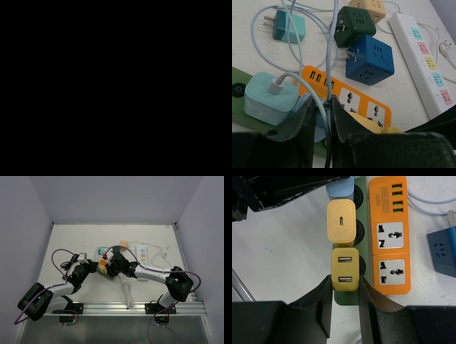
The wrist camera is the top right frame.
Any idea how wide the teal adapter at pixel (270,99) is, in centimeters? Roughly 4.6 centimeters.
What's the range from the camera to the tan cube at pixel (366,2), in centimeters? 32.9 centimeters.
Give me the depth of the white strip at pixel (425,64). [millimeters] Around 387 millimeters.
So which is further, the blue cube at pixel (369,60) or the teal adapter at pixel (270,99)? The blue cube is deeper.
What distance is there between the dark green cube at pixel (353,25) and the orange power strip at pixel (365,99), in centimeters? Close to 12.0 centimeters.
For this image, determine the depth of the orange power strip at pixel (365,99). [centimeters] Estimated at 25.5 centimeters.
